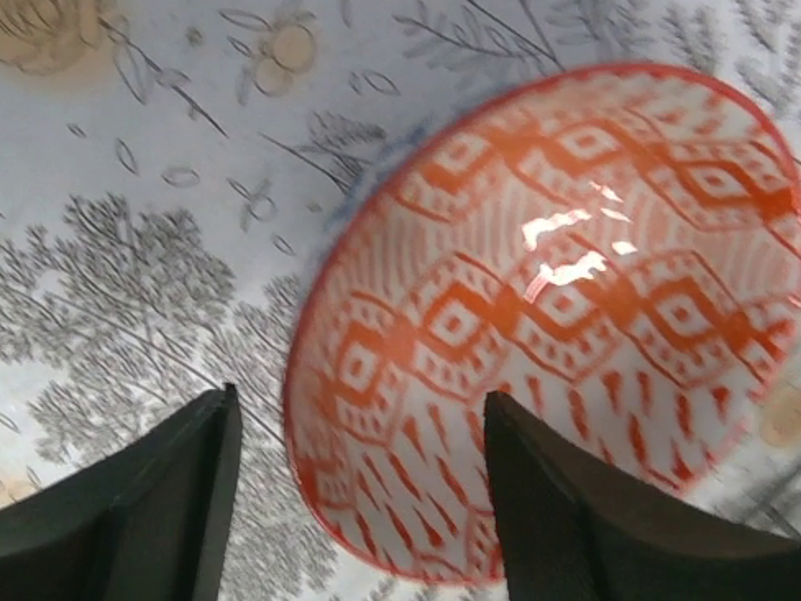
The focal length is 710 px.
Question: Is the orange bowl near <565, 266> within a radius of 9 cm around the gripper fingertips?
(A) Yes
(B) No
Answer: (A)

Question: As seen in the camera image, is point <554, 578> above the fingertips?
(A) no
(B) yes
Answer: (A)

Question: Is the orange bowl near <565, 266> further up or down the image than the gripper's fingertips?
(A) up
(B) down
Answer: (A)

